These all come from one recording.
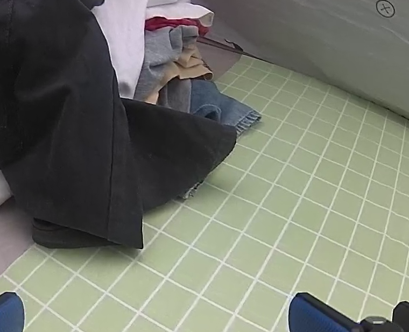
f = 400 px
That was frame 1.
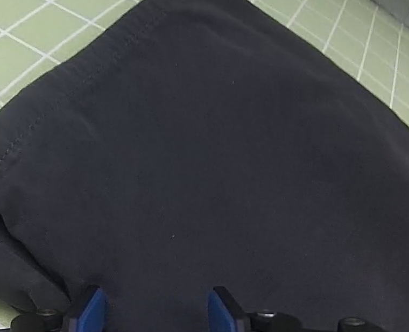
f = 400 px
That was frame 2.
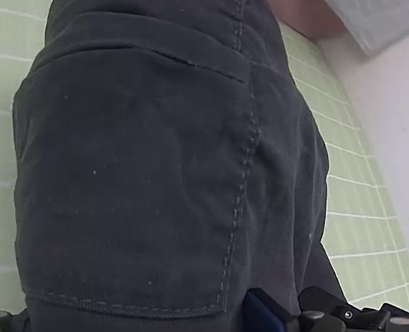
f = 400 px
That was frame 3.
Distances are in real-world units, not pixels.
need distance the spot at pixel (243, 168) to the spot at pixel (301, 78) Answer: 41.5 centimeters
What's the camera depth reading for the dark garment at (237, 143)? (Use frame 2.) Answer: 22.7 centimeters
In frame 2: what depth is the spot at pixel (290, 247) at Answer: 20.2 centimeters
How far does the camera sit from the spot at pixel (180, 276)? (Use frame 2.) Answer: 17.4 centimeters
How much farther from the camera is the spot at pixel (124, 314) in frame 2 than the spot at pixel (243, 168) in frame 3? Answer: 2.6 centimeters
